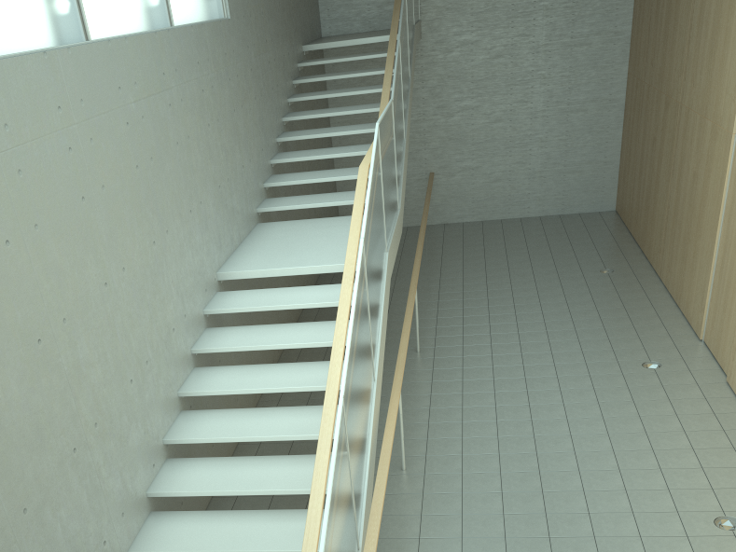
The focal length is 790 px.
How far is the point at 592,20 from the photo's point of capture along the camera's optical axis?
13.9m

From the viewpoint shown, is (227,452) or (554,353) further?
(554,353)

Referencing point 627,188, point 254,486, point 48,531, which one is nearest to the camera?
point 48,531

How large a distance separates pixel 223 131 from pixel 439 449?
11.8 feet

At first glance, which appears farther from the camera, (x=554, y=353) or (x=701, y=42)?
(x=701, y=42)

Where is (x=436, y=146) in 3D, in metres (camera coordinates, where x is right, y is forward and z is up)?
(1.11, 14.58, 2.02)

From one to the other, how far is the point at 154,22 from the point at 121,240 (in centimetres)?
198

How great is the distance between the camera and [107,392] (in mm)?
4922

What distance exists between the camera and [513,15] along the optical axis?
13.9 meters

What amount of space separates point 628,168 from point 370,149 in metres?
7.13

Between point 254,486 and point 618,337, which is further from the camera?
point 618,337

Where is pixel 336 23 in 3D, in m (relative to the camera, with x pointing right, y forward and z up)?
(-0.53, 14.21, 3.75)

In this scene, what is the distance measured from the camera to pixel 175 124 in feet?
22.3

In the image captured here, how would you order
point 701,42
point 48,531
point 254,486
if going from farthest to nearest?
point 701,42 → point 254,486 → point 48,531

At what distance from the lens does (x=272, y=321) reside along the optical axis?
372 inches

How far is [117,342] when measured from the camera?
16.9 feet

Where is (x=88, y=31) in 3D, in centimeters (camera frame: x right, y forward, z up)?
(-171, 542, 142)

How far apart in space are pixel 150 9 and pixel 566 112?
901 cm

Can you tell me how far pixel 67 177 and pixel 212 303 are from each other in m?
2.45

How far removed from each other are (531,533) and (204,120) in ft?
14.8

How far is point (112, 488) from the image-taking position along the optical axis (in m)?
4.79

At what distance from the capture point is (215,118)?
791cm

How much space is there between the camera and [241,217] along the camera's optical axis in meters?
8.47
